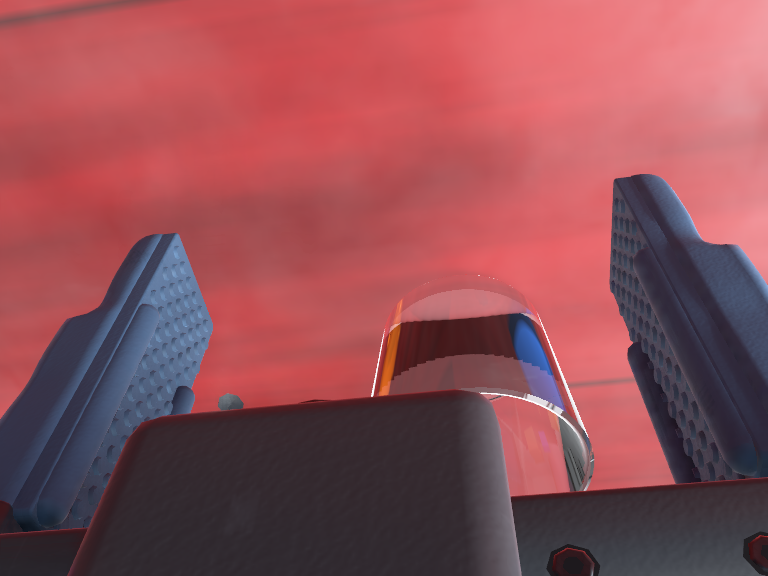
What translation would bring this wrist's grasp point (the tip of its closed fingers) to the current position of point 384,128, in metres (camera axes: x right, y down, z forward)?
(-0.003, -0.035, 0.024)

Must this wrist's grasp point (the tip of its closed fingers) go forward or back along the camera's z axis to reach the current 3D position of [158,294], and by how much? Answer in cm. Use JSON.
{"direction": "back", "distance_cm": 1.8}

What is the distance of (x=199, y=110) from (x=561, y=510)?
14.6 cm

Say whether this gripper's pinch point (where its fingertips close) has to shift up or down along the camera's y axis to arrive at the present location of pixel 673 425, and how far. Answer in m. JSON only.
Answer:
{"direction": "down", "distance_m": 0.030}

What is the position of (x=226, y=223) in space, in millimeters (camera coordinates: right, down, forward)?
(-46, -19, 200)

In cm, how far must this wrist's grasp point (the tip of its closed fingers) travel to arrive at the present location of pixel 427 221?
4.3

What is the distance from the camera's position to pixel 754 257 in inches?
7.93

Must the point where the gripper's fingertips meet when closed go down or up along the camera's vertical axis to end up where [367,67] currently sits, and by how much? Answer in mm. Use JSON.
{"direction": "up", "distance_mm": 48}

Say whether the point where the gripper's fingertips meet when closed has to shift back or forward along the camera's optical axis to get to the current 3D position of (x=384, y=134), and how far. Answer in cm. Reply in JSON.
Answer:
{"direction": "forward", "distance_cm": 2.5}

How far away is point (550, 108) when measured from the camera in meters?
0.18

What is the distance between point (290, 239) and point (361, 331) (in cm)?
4.0

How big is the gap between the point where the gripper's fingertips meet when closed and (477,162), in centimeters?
4.5

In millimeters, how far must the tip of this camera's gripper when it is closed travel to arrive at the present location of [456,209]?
44

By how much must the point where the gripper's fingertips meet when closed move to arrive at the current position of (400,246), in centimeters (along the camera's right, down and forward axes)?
(0.2, -0.5, 4.5)

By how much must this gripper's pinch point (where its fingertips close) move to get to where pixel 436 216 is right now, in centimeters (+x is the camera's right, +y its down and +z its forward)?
(1.2, -1.4, 3.9)

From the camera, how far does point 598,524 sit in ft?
0.22

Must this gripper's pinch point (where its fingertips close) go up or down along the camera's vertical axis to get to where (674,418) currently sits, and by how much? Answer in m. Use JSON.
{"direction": "down", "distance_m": 0.029}

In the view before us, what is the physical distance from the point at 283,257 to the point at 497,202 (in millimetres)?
65

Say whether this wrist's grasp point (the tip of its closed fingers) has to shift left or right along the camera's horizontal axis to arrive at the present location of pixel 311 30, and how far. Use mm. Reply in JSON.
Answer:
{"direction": "left", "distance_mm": 21}

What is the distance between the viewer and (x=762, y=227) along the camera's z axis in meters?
0.20
